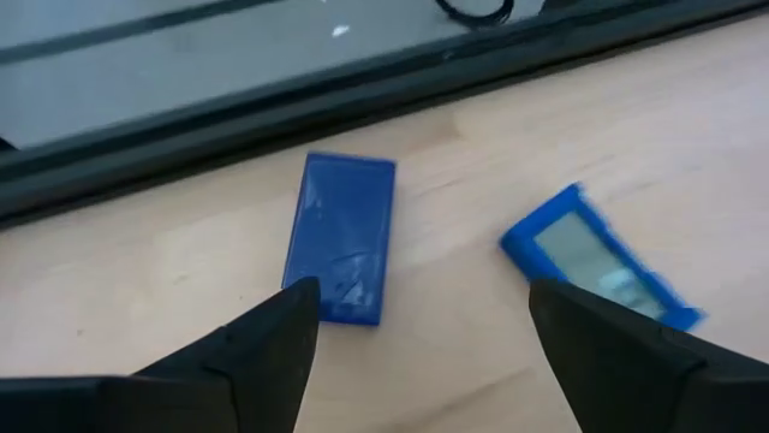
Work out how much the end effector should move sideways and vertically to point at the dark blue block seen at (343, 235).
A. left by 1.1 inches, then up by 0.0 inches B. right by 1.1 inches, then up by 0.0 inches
A
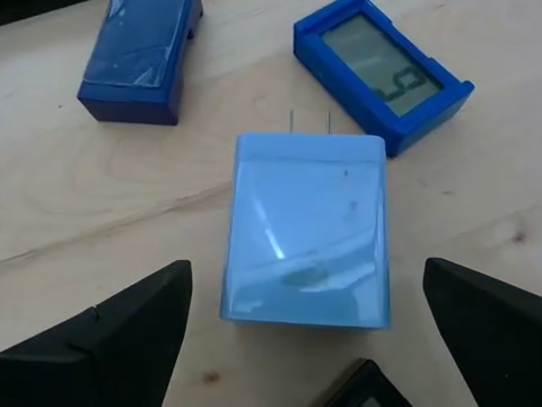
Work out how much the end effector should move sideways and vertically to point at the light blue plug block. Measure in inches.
left by 0.0 inches, then up by 0.5 inches
